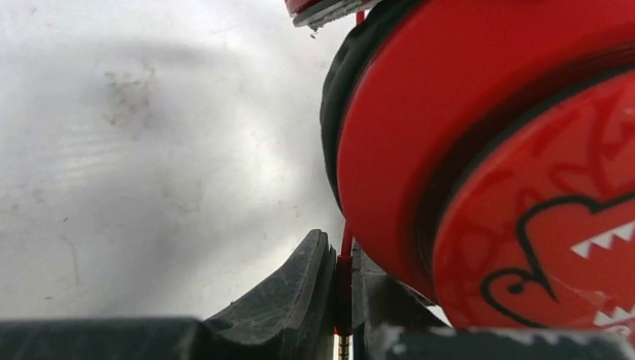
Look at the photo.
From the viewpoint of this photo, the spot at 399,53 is 0.07 m away.
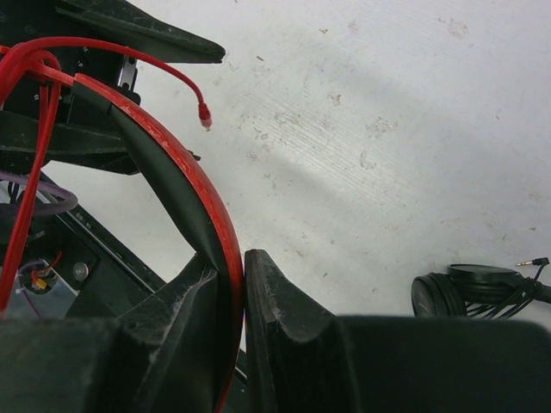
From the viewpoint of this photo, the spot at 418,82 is 0.48 m away.
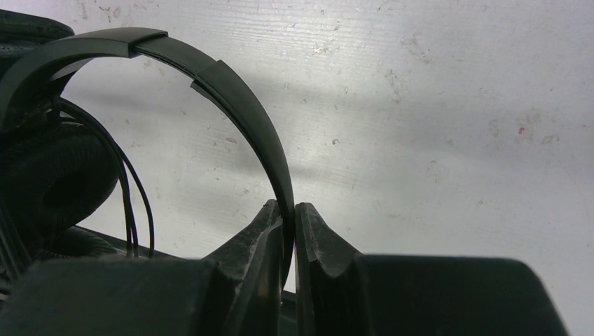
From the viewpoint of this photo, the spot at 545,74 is 0.23 m away.
